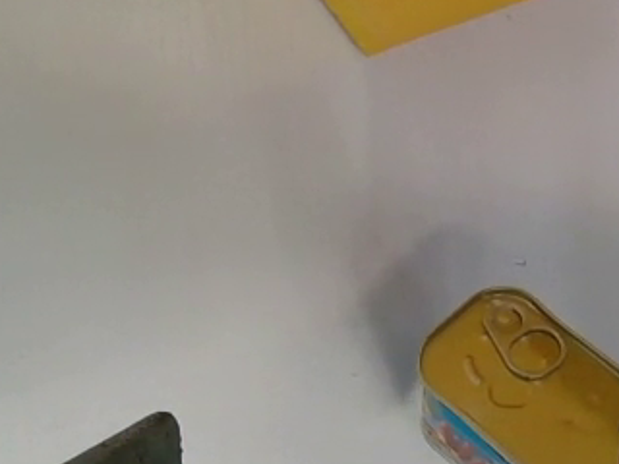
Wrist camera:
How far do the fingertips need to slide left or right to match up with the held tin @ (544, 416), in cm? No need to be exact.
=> right 5 centimeters
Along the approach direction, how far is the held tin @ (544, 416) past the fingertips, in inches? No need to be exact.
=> 2 inches
